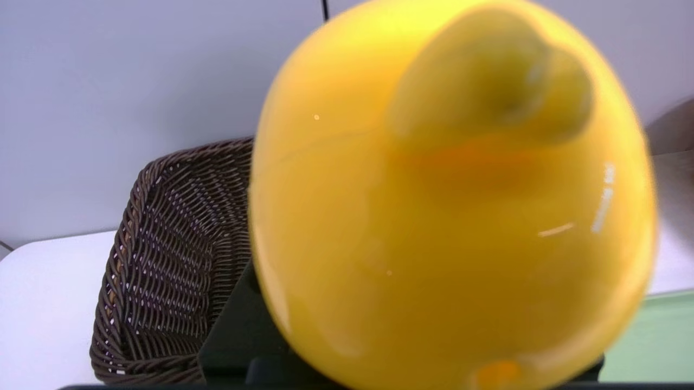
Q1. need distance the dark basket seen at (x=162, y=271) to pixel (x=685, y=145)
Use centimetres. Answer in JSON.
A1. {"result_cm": 56.5}

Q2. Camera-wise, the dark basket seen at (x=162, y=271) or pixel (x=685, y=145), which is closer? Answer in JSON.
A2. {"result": "dark basket seen at (x=162, y=271)"}

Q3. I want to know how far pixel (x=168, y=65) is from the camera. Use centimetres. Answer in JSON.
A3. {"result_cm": 27.8}

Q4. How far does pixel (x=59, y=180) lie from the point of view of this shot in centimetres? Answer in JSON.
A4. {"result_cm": 35.2}

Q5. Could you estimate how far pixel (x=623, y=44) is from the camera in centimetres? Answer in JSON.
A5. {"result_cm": 30.5}

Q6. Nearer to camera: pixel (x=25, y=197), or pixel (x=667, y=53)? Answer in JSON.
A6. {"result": "pixel (x=667, y=53)"}

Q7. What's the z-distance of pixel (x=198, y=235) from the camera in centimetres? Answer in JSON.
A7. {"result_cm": 34.4}

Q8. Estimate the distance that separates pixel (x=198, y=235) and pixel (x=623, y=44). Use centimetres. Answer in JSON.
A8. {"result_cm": 42.8}

